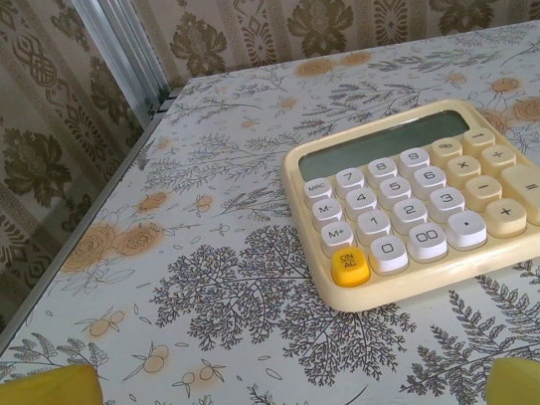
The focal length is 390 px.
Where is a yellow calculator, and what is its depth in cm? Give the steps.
Position in the image: (431, 198)
Opposite edges: (299, 238), (533, 164)
Apparent size = √((533 - 299)² + (238 - 164)²) = 245 px
Real size ≈ 12.4 cm
Depth = focal length · real size / apparent size = 390 · 12.4 / 245 = 19.7 cm
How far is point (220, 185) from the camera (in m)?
0.283
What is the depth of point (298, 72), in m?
0.382
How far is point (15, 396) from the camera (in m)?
0.075
